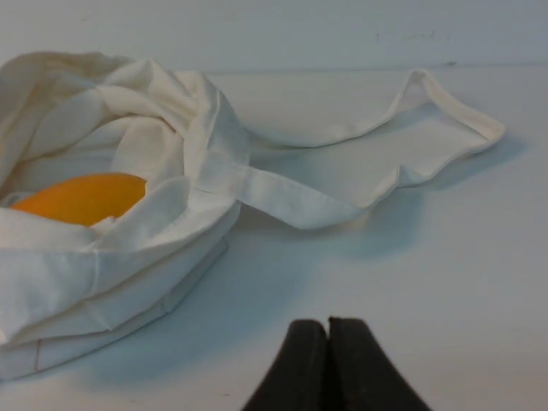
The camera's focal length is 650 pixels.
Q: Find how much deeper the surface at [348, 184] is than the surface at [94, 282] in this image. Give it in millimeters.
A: 165 mm
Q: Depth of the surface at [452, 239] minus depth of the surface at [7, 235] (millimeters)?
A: 85 mm
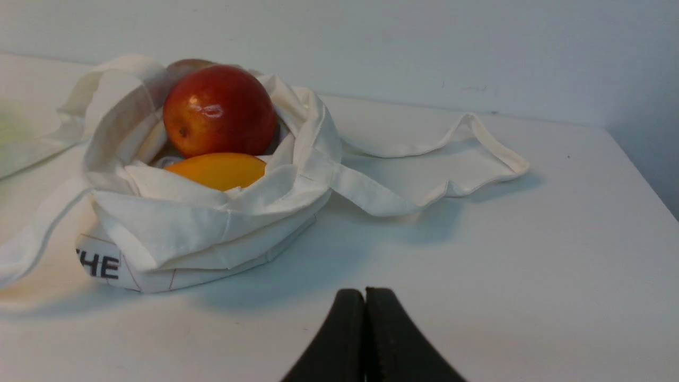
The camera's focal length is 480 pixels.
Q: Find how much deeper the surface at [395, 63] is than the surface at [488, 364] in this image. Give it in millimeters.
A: 276 mm
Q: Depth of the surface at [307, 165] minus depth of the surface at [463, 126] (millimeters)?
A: -176 mm
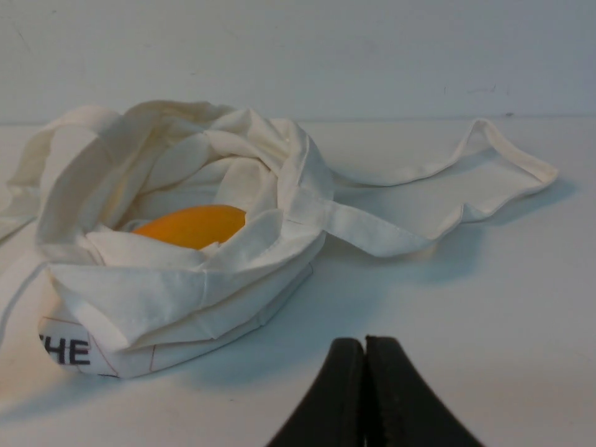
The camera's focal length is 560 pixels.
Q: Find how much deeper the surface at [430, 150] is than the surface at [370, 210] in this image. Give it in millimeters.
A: 77 mm
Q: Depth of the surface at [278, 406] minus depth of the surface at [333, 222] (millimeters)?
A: -50 mm
